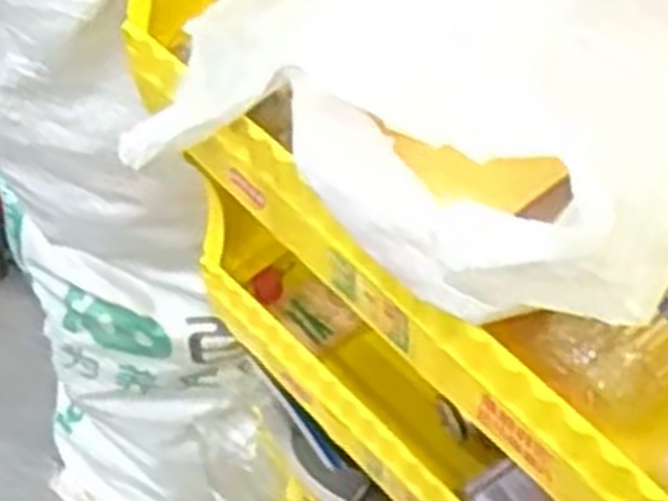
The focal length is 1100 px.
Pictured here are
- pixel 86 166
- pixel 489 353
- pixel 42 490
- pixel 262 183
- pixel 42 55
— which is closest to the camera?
pixel 489 353

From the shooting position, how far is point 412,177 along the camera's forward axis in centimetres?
53.7

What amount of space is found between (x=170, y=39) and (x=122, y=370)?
0.541 meters

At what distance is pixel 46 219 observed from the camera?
41.27 inches

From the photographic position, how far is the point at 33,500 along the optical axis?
1451 mm

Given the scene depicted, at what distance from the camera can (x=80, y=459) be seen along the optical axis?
135.7cm

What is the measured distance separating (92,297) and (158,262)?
0.367ft

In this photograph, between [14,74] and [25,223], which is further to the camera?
[25,223]

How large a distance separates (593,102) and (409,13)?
13.9cm

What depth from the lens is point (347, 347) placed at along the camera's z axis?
88.4 centimetres

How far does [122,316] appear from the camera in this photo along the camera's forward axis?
3.576ft

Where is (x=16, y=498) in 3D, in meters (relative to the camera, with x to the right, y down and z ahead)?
(-0.391, 0.309, 1.456)

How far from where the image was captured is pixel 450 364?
0.570 metres

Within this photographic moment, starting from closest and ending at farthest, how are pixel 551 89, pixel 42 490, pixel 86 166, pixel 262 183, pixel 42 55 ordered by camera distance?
pixel 551 89 < pixel 262 183 < pixel 42 55 < pixel 86 166 < pixel 42 490

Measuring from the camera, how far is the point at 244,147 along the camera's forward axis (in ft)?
2.098

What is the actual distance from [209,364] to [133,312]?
3.83 inches

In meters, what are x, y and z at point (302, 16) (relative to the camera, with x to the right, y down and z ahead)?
(-0.017, -0.125, 0.591)

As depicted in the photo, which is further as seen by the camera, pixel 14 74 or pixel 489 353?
pixel 14 74

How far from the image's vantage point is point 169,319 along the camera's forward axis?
1.063m

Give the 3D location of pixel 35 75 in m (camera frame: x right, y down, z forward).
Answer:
(-0.227, -0.135, 0.881)

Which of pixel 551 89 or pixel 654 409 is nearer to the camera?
pixel 551 89

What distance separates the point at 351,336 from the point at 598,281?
0.477 m

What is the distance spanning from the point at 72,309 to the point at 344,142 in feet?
2.053
